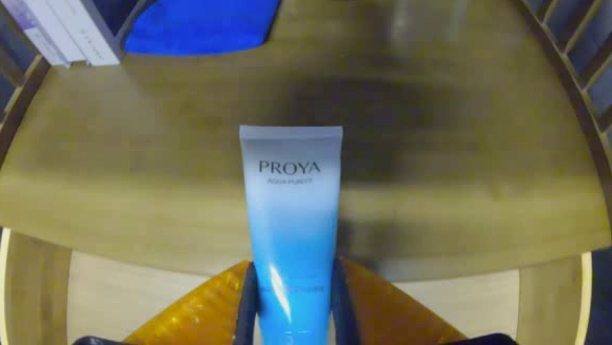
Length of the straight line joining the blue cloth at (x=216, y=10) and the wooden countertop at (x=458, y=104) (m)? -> roughly 0.235 meters
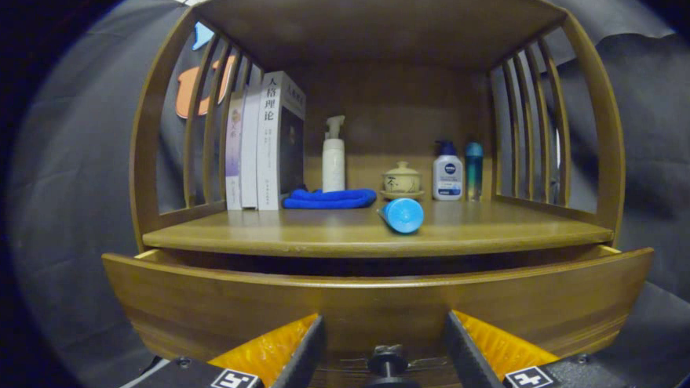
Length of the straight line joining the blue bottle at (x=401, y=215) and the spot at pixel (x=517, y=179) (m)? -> roughly 0.326 meters
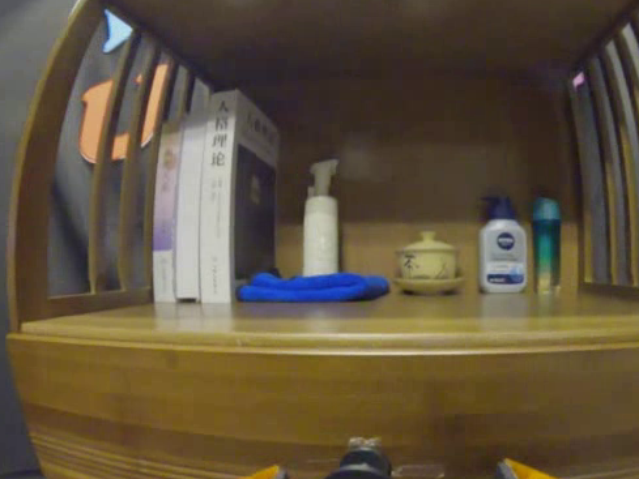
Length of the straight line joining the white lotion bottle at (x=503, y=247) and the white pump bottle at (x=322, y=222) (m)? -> roughly 0.230 meters
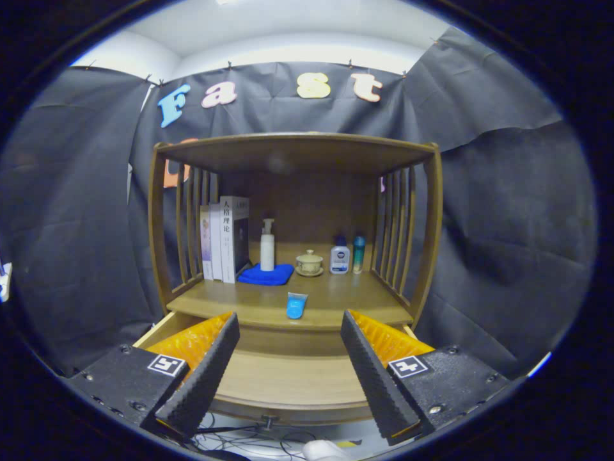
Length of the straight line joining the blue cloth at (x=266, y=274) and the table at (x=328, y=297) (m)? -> roughly 0.197 meters
